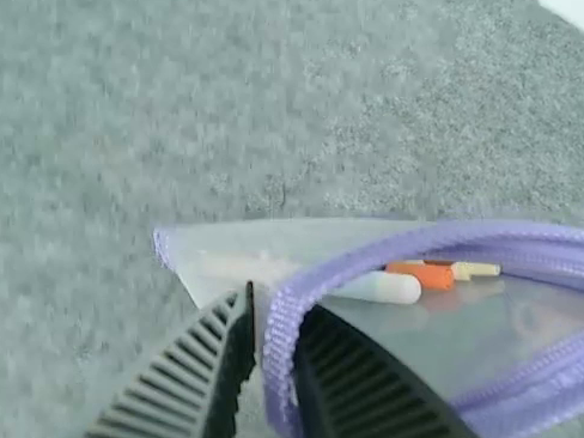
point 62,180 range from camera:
296 millimetres
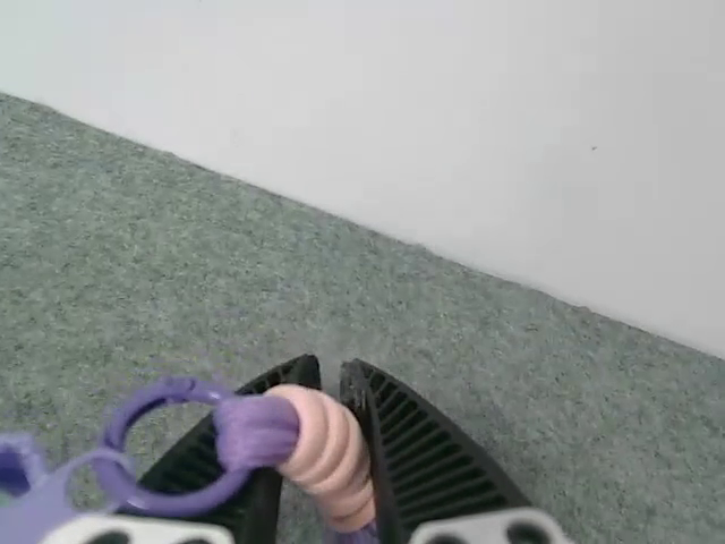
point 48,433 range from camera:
258 millimetres
